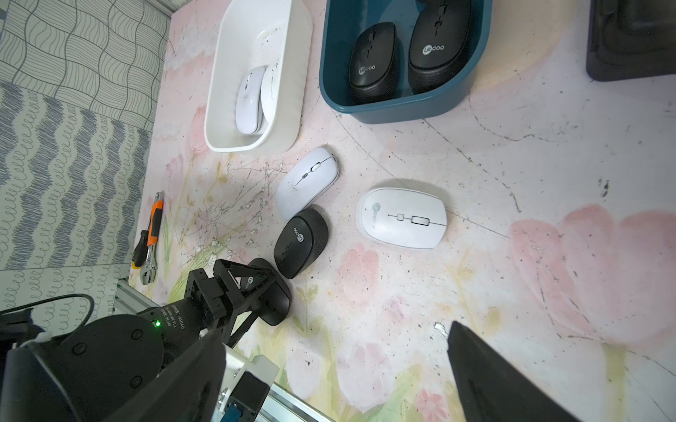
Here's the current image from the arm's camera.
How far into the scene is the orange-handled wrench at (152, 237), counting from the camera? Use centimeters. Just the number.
55.3
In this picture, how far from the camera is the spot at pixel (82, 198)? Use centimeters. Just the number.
57.5
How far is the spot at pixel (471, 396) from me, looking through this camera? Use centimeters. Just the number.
8.2
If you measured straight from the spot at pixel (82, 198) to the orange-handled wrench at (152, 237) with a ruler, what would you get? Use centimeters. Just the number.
20.7
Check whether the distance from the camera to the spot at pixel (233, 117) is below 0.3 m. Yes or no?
no
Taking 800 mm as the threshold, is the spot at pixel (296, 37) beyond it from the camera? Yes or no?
no
